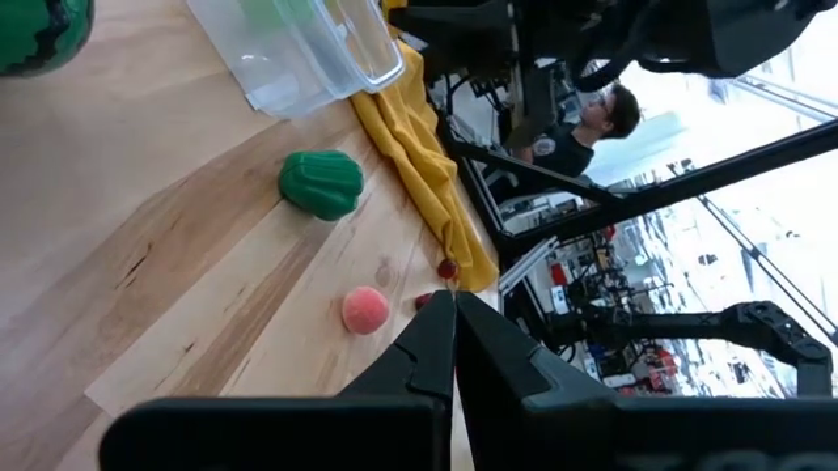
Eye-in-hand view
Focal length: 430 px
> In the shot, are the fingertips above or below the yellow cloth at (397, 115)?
below
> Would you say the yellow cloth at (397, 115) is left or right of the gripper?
left
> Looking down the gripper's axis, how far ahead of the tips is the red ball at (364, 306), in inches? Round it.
7
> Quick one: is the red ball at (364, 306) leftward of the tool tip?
yes
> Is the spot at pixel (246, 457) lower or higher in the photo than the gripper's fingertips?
lower
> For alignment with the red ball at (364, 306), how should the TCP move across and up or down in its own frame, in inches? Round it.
left: 2, then down: 4
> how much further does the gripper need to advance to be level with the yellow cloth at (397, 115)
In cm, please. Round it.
43
